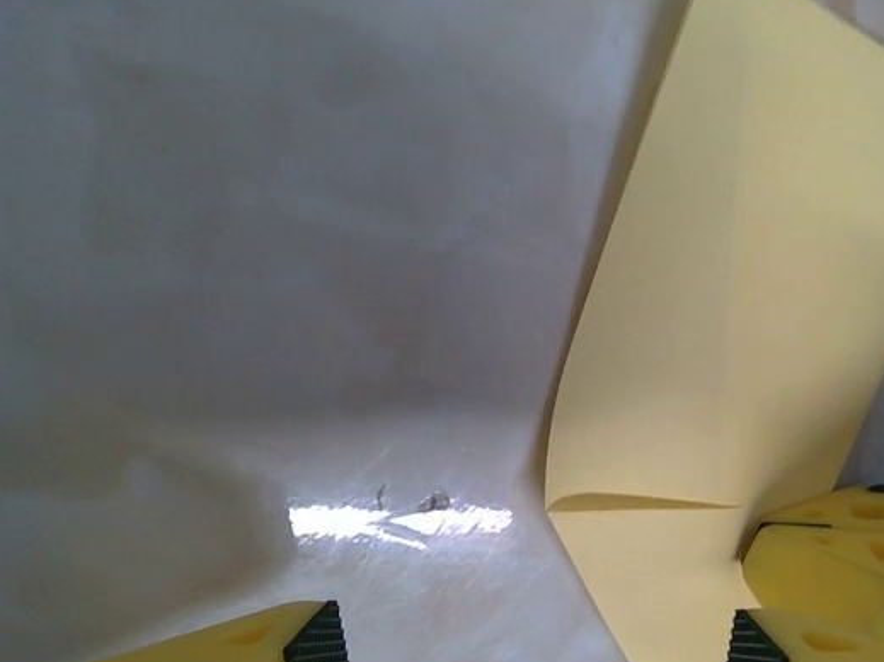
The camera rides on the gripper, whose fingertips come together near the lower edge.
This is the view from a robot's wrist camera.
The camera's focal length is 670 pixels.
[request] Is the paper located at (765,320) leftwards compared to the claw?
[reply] No.
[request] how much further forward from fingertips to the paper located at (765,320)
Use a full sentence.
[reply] Depth-wise, along the approach, the paper located at (765,320) lies in front of the fingers by 6.6 cm.
